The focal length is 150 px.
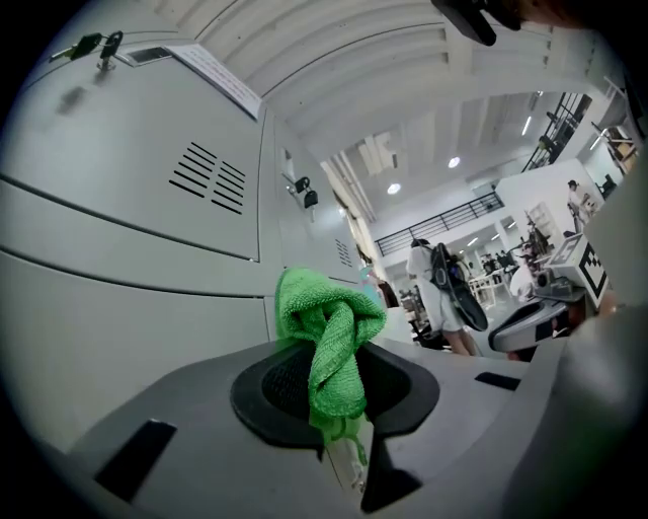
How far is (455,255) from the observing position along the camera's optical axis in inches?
49.94

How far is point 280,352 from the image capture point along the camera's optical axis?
7.1 cm

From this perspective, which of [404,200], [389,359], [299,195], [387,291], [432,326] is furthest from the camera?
[404,200]

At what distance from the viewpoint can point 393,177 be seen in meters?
4.952

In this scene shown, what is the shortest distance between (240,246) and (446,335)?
1.781 m

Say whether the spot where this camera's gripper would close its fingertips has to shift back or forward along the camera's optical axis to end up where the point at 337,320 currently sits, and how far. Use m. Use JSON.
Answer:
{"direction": "back", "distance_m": 0.032}

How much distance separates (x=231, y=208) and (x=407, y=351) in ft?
0.545

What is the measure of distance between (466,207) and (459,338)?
5.994 meters

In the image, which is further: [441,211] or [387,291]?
[441,211]

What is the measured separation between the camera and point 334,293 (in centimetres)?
8.4

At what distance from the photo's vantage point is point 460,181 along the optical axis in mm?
4672

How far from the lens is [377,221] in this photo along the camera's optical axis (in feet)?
22.048

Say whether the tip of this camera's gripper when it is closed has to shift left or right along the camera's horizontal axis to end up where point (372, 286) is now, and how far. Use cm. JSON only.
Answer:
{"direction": "right", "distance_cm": 15.5}

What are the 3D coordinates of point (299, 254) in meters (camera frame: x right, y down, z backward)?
(-0.036, -0.005, -0.190)

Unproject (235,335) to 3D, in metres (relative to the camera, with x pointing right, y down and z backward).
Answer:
(-0.060, 0.050, -0.085)

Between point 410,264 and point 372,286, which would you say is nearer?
point 372,286

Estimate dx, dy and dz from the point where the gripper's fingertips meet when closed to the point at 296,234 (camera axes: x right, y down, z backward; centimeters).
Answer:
(-5.0, -8.6, -9.2)

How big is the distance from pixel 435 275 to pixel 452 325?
506 millimetres

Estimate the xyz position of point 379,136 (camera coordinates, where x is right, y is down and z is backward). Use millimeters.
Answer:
(1457, -3471, -3542)

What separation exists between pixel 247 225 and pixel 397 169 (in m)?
5.967

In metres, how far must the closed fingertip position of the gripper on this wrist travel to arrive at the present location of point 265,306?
0.061

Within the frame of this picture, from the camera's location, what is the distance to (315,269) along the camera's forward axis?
0.212 metres

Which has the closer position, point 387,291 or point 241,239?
point 241,239

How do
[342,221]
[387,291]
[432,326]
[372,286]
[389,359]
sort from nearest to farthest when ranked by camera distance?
[389,359]
[342,221]
[372,286]
[432,326]
[387,291]

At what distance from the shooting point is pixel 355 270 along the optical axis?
0.394 m

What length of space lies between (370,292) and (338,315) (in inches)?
18.82

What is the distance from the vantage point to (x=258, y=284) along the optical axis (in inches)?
4.69
